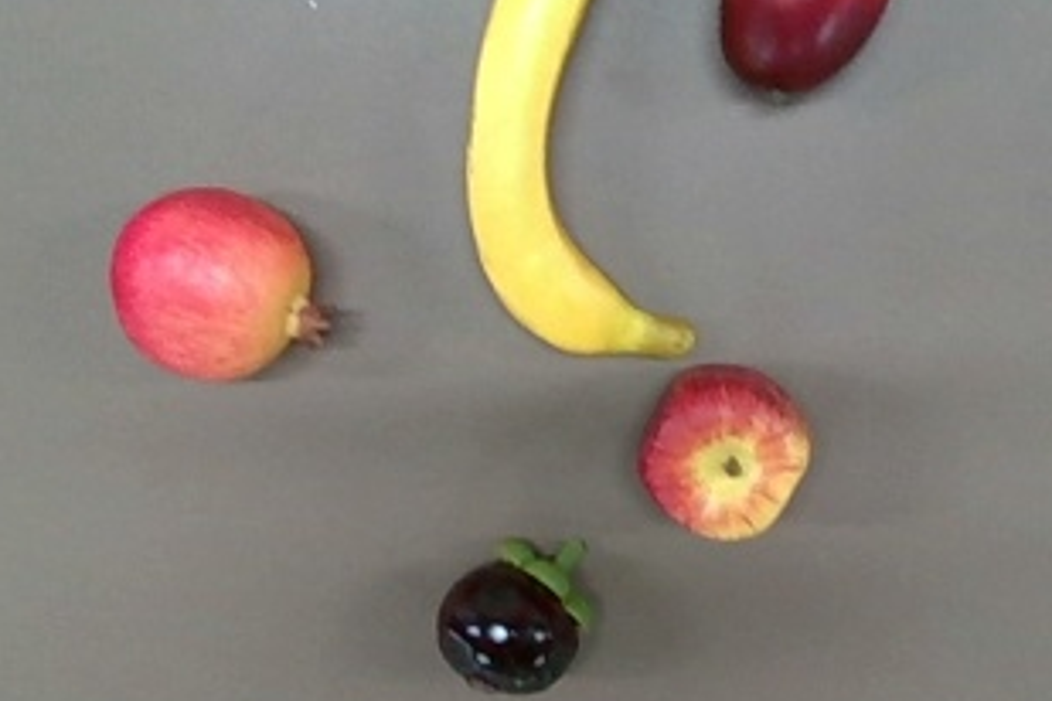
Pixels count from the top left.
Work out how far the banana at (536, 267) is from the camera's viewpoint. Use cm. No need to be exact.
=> The banana at (536, 267) has a depth from the camera of 53 centimeters.
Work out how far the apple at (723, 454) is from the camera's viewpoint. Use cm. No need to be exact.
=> The apple at (723, 454) has a depth from the camera of 52 centimeters.
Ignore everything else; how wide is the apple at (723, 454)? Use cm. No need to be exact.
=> The true width of the apple at (723, 454) is 6 centimeters.
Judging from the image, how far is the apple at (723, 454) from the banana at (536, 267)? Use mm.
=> Taking depth into account, the apple at (723, 454) and the banana at (536, 267) are 105 millimeters apart.
